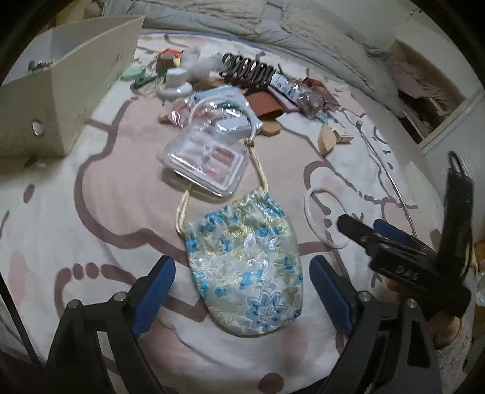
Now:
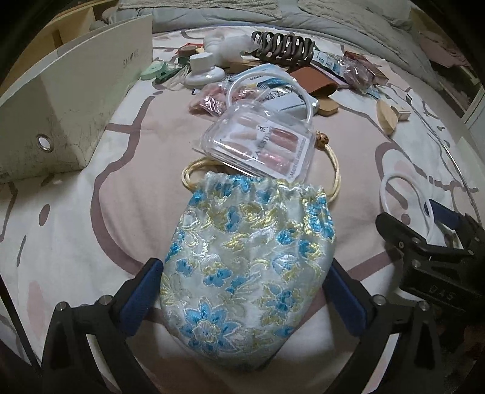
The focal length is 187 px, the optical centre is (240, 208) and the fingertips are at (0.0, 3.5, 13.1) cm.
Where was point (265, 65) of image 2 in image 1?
[227, 87]
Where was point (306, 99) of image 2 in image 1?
[252, 121]
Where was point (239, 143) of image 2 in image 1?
[190, 157]
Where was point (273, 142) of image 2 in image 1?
[215, 158]
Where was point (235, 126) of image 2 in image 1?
[188, 143]
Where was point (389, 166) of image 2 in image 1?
[317, 180]
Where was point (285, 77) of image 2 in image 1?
[240, 102]
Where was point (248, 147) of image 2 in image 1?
[195, 160]
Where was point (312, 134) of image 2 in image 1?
[246, 152]
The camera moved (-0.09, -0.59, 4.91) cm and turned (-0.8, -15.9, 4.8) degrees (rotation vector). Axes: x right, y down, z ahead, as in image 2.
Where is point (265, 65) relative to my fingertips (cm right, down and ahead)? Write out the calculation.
In image 1: (227, 87)
Lens distortion: too large to triangulate
Estimated depth ~ 17.6 cm
Right of the camera ~ 3.0 cm
Down from the camera ~ -17.3 cm
From the fingertips = (right, down, depth) - fingertips = (3.0, -17.3, 17.6) - (0.0, 3.5, 13.1) = (3.0, -20.8, 4.5) cm
Between the fingers? no
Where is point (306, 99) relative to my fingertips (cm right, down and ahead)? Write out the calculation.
In image 1: (252, 121)
Lens distortion: too large to triangulate
Estimated depth ~ 15.5 cm
Right of the camera ~ 6.5 cm
Down from the camera ~ -10.9 cm
From the fingertips = (right, down, depth) - fingertips = (6.5, -10.9, 15.5) - (0.0, 3.5, 13.1) = (6.5, -14.4, 2.4) cm
Between the fingers? no
